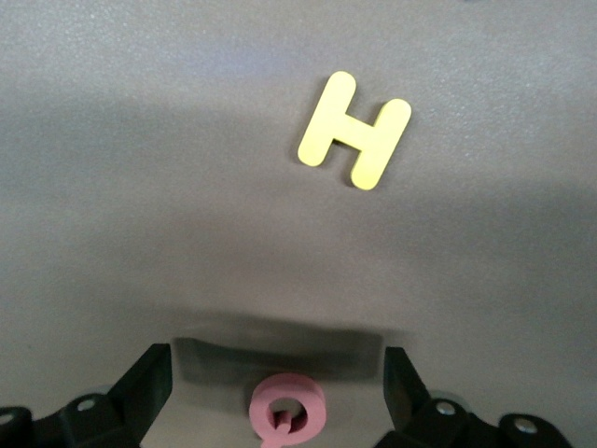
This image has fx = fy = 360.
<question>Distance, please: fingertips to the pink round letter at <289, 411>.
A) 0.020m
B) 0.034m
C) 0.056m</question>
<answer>A</answer>
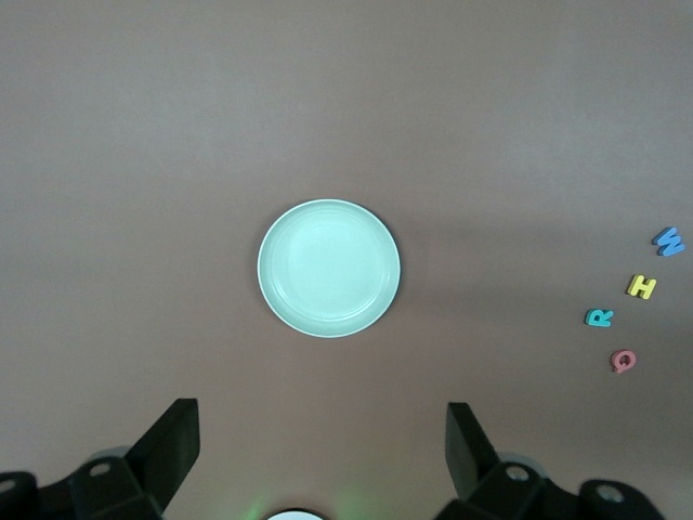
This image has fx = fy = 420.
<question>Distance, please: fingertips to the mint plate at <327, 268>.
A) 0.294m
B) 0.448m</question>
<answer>B</answer>
